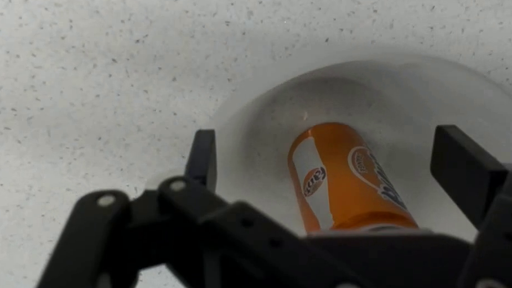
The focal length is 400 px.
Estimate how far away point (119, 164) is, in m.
0.290
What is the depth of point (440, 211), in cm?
32.1
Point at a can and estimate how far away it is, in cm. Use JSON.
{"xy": [348, 199], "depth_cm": 21.0}
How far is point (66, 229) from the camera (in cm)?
9.5
